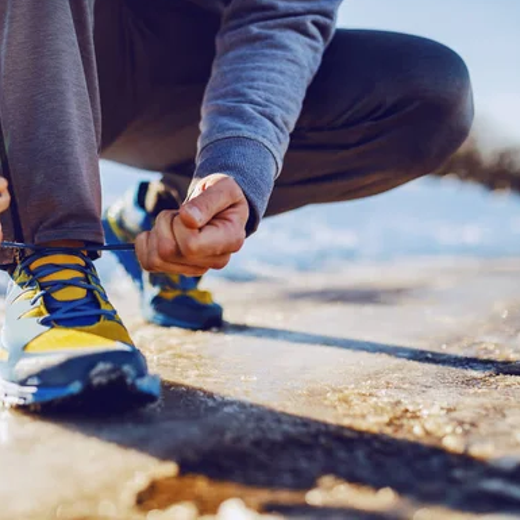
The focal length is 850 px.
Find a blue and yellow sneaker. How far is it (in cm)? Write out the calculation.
Pixel: (66, 339)
Edge pixels: (18, 265), (111, 407)
Apparent size = sqrt((111 - 18)**2 + (407 - 265)**2) = 170 px
Actual size ~ 12.3 cm
Distance = focal length * actual size / apparent size = 850 * 12.3 / 170 = 61.5 cm
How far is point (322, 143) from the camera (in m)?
0.952
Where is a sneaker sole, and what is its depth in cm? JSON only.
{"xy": [87, 391], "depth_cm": 58.6}
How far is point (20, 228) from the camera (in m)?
0.698
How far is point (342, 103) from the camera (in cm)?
91.0
